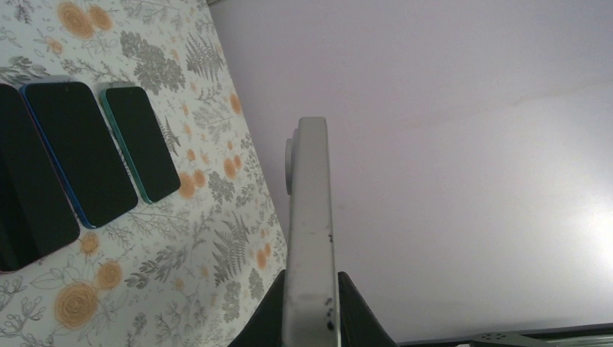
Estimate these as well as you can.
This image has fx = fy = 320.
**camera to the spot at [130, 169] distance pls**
15.0in

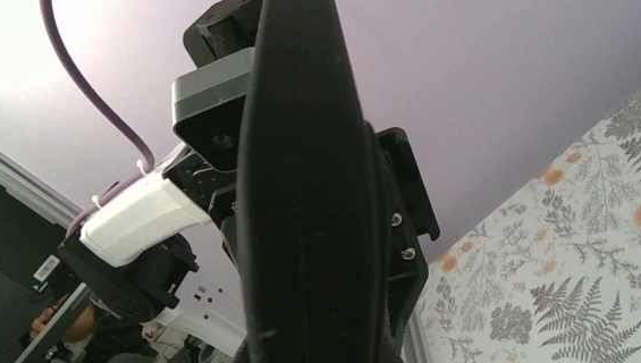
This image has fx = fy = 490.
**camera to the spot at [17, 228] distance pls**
37.1in

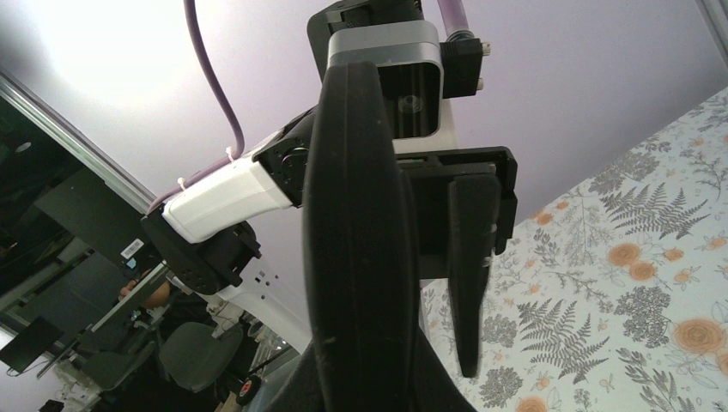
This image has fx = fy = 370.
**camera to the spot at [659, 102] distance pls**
26.3in

